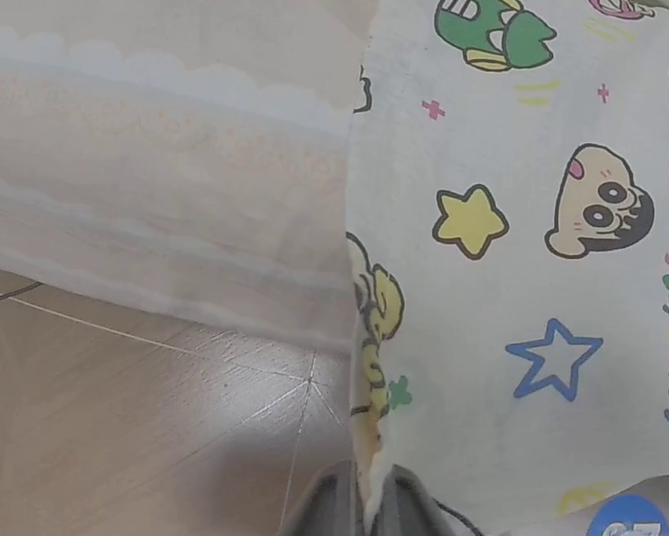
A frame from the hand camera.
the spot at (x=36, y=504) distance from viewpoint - 49 centimeters.
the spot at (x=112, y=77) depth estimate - 15 centimeters.
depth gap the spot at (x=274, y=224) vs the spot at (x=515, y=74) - 3 centimeters.
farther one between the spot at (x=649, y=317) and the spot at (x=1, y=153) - The spot at (x=1, y=153).
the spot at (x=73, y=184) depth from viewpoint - 17 centimeters.
